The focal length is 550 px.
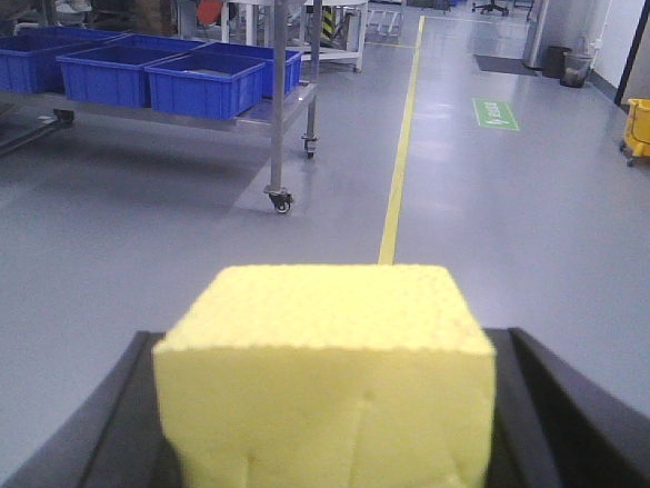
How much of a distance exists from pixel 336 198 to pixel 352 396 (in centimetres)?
232.7

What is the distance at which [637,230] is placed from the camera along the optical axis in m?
2.321

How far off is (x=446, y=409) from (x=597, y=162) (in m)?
3.309

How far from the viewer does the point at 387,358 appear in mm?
77

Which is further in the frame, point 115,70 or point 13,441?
point 115,70

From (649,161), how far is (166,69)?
264.5 cm

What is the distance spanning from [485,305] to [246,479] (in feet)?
5.864

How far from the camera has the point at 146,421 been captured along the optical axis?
8.5 cm

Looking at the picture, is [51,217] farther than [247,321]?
Yes

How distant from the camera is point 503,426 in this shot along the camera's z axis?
0.088 meters

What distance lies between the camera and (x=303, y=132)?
3.103 m

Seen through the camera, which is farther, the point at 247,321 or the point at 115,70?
the point at 115,70

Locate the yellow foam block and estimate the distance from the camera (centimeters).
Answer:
(328,379), 7.8 centimeters

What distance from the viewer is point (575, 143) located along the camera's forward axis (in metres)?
3.258

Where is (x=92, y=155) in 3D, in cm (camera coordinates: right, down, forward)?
(-111.1, -42.8, 263.6)

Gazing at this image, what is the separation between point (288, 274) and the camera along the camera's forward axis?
0.098 meters

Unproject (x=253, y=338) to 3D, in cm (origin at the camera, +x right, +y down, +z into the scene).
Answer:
(-1.0, 1.3, 7.8)

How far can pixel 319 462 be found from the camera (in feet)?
0.271
